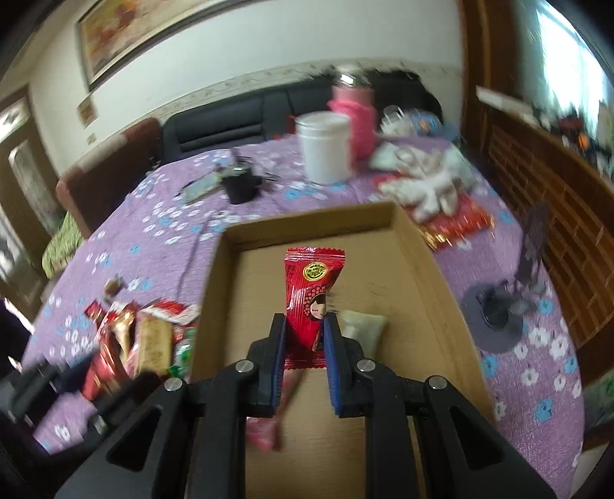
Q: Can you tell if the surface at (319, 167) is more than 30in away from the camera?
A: nope
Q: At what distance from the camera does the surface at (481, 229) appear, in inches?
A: 9.4in
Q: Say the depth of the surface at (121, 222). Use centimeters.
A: 42.9cm
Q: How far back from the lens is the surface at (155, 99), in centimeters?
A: 129.5cm
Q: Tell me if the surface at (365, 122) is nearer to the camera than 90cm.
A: yep
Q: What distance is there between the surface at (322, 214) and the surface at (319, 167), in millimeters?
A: 136mm
